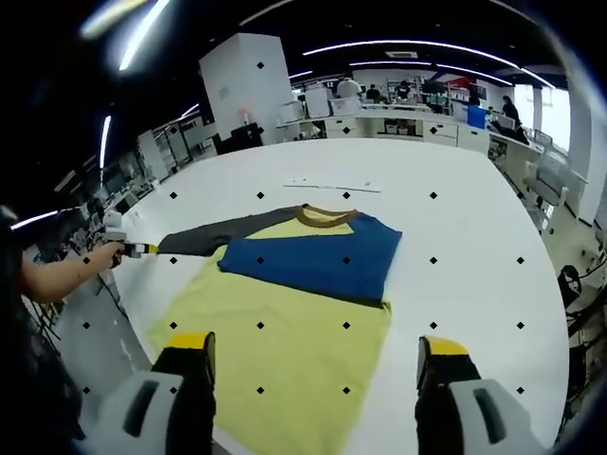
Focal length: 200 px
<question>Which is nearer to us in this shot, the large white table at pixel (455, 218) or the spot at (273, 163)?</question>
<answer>The large white table at pixel (455, 218).</answer>
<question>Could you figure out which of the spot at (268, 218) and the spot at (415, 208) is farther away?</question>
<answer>The spot at (268, 218).</answer>
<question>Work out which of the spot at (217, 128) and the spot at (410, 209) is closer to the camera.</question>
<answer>The spot at (410, 209).</answer>
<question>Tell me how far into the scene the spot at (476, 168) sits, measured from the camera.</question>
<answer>524 millimeters.</answer>
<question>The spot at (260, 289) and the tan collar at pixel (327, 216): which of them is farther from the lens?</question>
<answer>The tan collar at pixel (327, 216).</answer>
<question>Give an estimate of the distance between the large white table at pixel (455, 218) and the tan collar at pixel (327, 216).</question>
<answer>282 millimeters.</answer>
